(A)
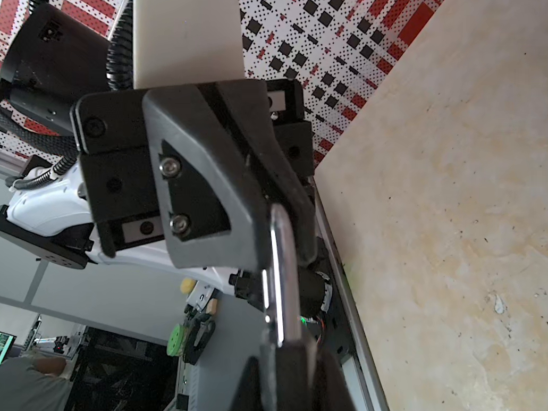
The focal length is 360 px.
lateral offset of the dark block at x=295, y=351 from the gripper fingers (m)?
0.004 m to the right
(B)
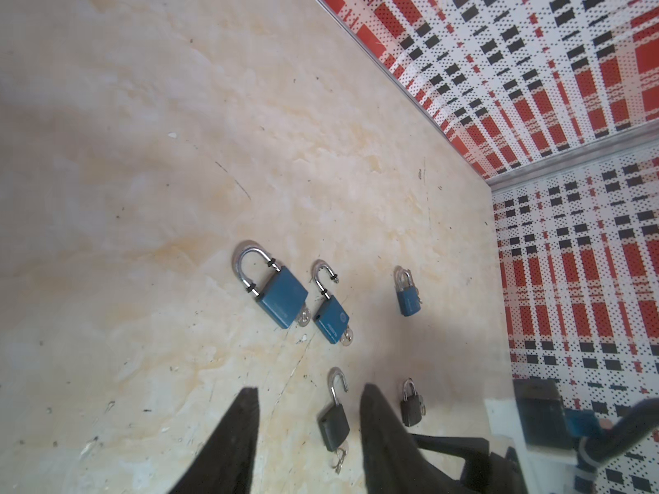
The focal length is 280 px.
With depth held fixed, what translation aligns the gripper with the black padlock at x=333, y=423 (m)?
0.027 m to the right, 0.192 m down
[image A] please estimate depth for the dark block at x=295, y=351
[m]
0.072 m
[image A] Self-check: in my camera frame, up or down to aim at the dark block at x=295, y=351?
up
